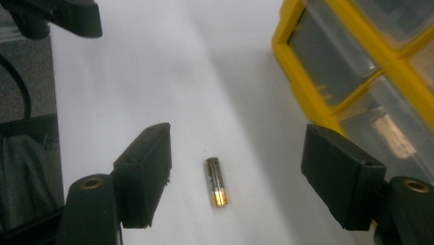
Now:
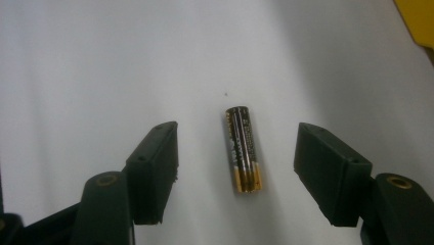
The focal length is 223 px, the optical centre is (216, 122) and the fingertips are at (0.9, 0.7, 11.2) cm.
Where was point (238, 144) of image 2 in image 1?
[213, 179]
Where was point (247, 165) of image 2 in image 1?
[218, 190]
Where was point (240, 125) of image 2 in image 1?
[213, 167]
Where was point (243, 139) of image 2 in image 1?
[215, 175]
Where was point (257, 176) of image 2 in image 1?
[225, 196]
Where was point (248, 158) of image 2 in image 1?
[219, 186]
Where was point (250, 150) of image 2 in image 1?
[220, 181]
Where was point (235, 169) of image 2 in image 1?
[212, 193]
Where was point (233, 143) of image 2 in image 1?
[210, 178]
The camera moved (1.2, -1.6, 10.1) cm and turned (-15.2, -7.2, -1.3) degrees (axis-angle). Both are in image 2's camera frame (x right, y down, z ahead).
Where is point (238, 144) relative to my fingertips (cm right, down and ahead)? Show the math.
Match in image 1: (213, 179)
Lens distortion: small
With the camera's turn undone = (213, 179) rotated by (15.2, 7.2, 1.3) degrees = (240, 119)
Parallax in y = 119 - 144 = -25 px
Pixels from centre = 119 - 122 = -3 px
Depth = (focal length * move down - pixels from centre * move ahead) / parallax = (223 * (-1.6) - (-3) * 10.1) / (-25) = (-356.8 - (-30.3)) / (-25) = -326.5 / (-25) = 13.1 cm
Right of the camera = (x - centre x) * depth / focal length = (238 - 216) * 13.1 / 223 = 1.3 cm
Down from the camera = (y - centre y) * depth / focal length = (144 - 122) * 13.1 / 223 = 1.3 cm
From the fingertips = (right, down, depth) - fingertips = (1.3, 1.3, 13.1) - (0.9, 0.7, 11.2) = (0.4, 0.6, 1.9) cm
If I closed now, would that point be between the fingertips? no
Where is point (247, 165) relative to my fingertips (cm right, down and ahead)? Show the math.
Match in image 1: (218, 190)
Lens distortion: small
With the camera's turn undone = (218, 190) rotated by (15.2, 7.2, 1.3) degrees = (245, 129)
Parallax in y = 129 - 165 = -36 px
Pixels from centre = 129 - 122 = 7 px
Depth = (focal length * move down - pixels from centre * move ahead) / parallax = (223 * (-1.6) - 7 * 10.1) / (-36) = (-356.8 - 70.7) / (-36) = -427.5 / (-36) = 11.9 cm
Right of the camera = (x - centre x) * depth / focal length = (247 - 216) * 11.9 / 223 = 1.7 cm
Down from the camera = (y - centre y) * depth / focal length = (165 - 122) * 11.9 / 223 = 2.3 cm
From the fingertips = (right, down, depth) - fingertips = (1.7, 2.3, 11.9) - (0.9, 0.7, 11.2) = (0.8, 1.6, 0.7) cm
If I closed now, would that point be between the fingertips? maybe
